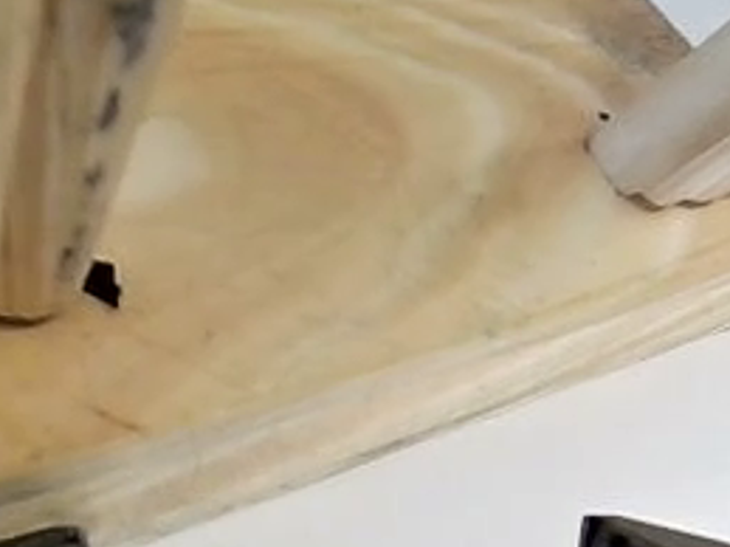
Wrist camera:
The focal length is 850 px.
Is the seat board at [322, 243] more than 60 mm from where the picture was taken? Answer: Yep
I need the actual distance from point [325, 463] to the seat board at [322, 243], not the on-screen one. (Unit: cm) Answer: Roughly 3.3 cm in a straight line.
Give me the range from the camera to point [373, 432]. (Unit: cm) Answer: Close to 13.0 cm.
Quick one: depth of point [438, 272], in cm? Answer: 13.3 cm or so.
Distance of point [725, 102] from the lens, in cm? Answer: Somewhere near 15.3 cm.
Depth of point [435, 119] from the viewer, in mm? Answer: Maybe 160 mm.
